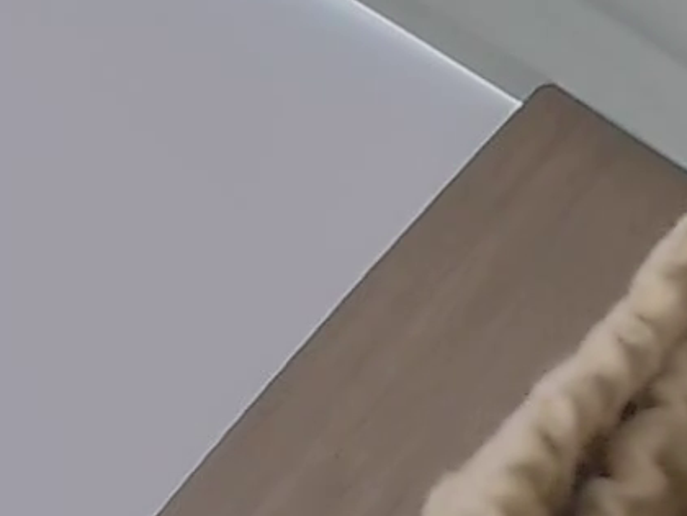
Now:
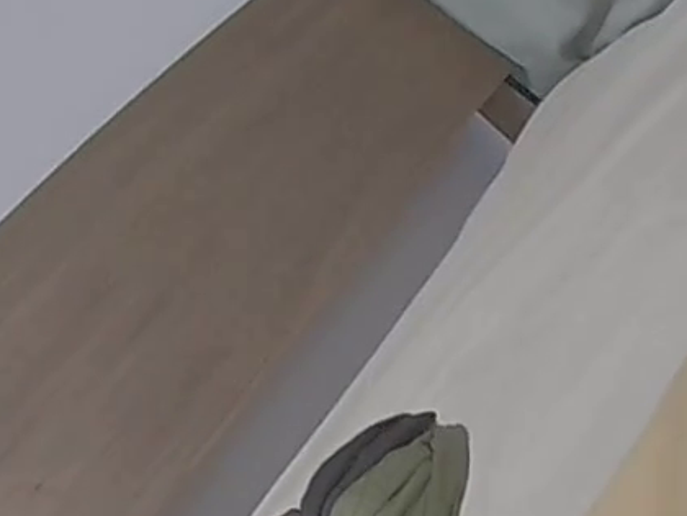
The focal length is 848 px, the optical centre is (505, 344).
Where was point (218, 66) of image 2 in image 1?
[440, 240]
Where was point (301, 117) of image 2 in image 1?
[529, 285]
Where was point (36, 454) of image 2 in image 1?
out of view
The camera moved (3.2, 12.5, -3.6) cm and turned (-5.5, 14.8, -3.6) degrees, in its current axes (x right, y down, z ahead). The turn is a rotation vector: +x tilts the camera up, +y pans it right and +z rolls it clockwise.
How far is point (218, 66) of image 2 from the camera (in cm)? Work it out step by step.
Same point in image 1: (440, 240)
Lens distortion: too large to triangulate
Depth ≈ 116.1 cm
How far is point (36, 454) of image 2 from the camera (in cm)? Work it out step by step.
Same point in image 1: out of view, so can't triangulate
Depth ≈ 89.3 cm
